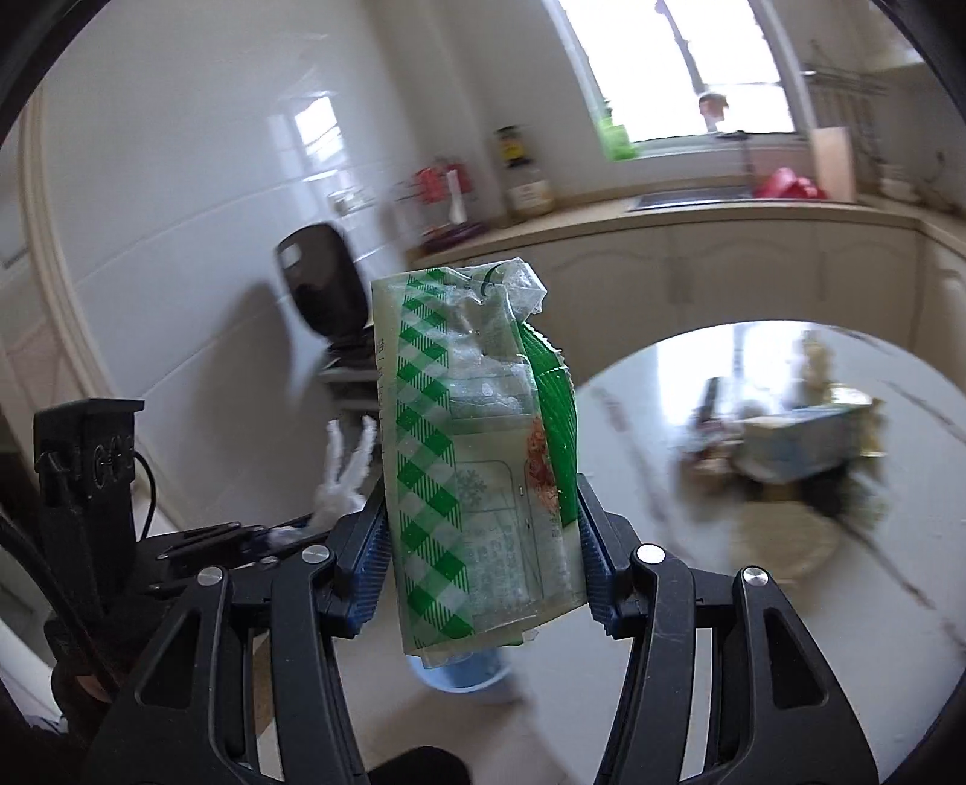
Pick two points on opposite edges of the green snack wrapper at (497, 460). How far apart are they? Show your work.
Real size ~ 5.0 cm
Edge pixels: (384, 469), (575, 454)
Size in pixels = sqrt((575 - 384)**2 + (469 - 454)**2) = 192 px
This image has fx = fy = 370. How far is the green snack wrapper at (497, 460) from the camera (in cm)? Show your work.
Depth = focal length * real size / size in pixels = 370 * 5.0 / 192 = 9.6 cm
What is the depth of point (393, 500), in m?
0.090
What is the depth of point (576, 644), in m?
0.178
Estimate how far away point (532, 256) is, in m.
1.002
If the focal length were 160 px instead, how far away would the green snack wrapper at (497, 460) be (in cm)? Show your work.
Depth = focal length * real size / size in pixels = 160 * 5.0 / 192 = 4.2 cm
